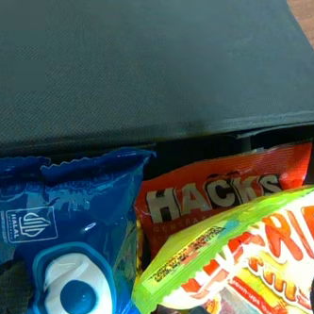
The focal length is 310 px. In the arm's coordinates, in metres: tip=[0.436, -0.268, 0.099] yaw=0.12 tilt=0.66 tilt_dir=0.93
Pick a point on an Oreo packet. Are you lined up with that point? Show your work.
Oreo packet: at (68, 255)
Spot straight below the gripper: (149, 267)
Offset right in the image ≈ -0.028 m
Offset up in the image ≈ 0.008 m
Image right, in the arm's axes = (cos(yaw), sin(yaw)) = (cos(0.12), sin(0.12)) = (0.993, 0.120)
Image up, in the arm's axes = (-sin(yaw), cos(yaw)) = (-0.120, 0.993)
Move = offset right · image right + offset up · image up = -0.028 · (0.993, 0.120) + 0.008 · (-0.120, 0.993) = (-0.029, 0.005) m
Goal = tip + move = (0.436, -0.268) + (-0.029, 0.005) = (0.407, -0.263) m
Length of the move = √((-0.029)² + 0.005²) = 0.029 m
Lined up (within 0.02 m)? 0.029 ≥ 0.02, so no
